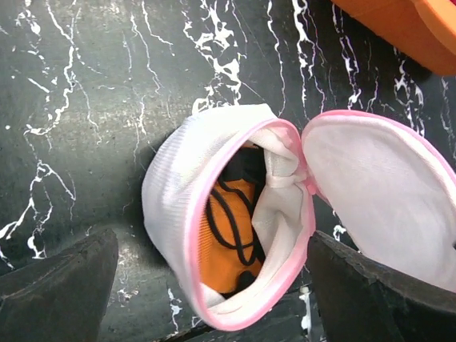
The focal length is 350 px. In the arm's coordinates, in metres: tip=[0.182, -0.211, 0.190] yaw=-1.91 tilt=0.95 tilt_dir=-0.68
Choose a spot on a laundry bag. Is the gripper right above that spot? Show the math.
Laundry bag: at (358, 160)
Where the gripper would land: (131, 215)
Error right in the image: about 0.116 m
Error up in the image: about 0.040 m
Image right, in the arm's axes = (cos(yaw), sin(yaw)) = (cos(-1.91), sin(-1.91)) = (-0.333, -0.943)
Image up, in the arm's axes = (-sin(yaw), cos(yaw)) = (0.943, -0.333)
Move = error right * image right + error up * image up = 0.116 * (-0.333, -0.943) + 0.040 * (0.943, -0.333) = (-0.001, -0.123) m
Goal = tip + move = (0.182, -0.211) + (-0.001, -0.123) = (0.181, -0.334) m
Distance to move = sqrt((-0.001)^2 + (-0.123)^2) = 0.123 m
Lined up (within 0.02 m)? 0.123 >= 0.02, so no
